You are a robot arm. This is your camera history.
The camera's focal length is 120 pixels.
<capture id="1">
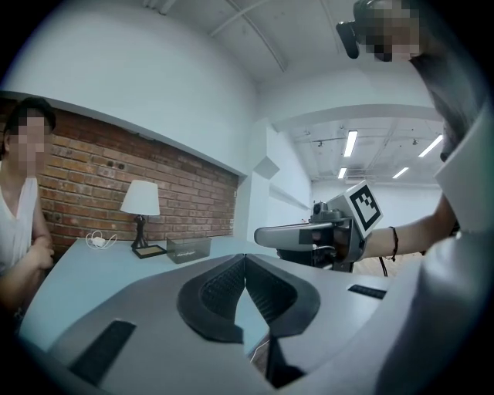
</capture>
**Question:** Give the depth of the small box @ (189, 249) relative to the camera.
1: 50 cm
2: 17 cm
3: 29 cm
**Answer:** 1

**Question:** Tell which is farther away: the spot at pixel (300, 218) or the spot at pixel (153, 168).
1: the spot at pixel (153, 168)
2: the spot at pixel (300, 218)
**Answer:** 2

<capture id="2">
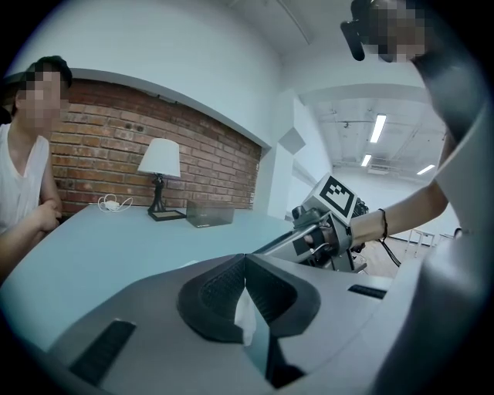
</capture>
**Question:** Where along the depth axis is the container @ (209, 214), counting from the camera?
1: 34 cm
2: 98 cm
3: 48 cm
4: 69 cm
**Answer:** 3

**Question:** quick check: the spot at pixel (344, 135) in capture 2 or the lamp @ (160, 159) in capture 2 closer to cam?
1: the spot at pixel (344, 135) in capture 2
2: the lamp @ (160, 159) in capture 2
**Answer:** 2

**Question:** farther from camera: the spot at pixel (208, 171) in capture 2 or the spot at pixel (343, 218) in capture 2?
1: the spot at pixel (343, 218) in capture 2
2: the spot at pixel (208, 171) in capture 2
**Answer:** 2

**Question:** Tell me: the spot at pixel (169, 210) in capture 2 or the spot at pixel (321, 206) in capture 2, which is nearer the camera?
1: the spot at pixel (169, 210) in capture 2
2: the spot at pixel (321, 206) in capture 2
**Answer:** 2

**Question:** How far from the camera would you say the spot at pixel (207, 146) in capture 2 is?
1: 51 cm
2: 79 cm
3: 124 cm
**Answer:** 2

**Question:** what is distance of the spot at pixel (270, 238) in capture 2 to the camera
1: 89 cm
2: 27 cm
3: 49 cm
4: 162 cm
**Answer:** 3

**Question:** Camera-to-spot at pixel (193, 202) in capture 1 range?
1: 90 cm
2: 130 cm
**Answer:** 1

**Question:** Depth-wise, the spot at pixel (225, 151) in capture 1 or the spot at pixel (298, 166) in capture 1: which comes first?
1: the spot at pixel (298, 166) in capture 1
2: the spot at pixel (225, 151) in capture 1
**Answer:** 2

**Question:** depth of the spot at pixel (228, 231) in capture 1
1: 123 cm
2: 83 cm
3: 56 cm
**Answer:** 1

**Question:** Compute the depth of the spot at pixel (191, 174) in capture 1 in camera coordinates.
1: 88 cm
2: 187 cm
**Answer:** 1

